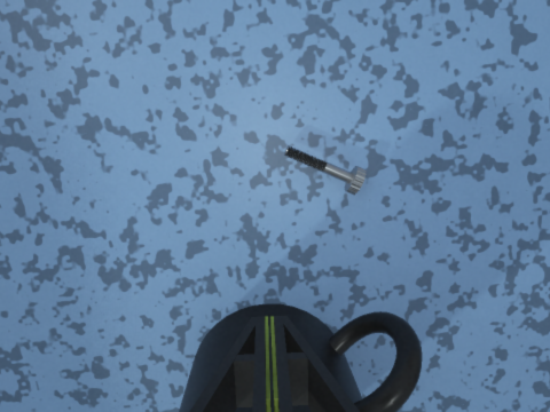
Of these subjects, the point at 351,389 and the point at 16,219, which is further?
the point at 16,219

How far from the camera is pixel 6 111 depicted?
195mm

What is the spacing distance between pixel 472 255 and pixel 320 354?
0.106 metres

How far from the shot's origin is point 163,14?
0.626 feet

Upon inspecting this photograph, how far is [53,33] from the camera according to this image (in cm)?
19.0

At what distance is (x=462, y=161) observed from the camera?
20.9cm

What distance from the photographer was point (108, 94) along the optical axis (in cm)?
19.6

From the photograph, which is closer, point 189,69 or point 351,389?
point 351,389

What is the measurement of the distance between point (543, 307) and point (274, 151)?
17.8 cm

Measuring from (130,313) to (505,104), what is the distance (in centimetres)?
23.1

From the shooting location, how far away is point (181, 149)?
0.202m

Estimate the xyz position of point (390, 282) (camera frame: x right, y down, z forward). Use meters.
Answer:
(0.064, 0.043, 0.219)

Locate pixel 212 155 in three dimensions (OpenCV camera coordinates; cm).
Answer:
(-3.3, -2.7, 20.3)

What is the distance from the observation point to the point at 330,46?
197 millimetres

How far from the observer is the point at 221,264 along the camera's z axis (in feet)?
0.700

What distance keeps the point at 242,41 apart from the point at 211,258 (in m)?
0.114
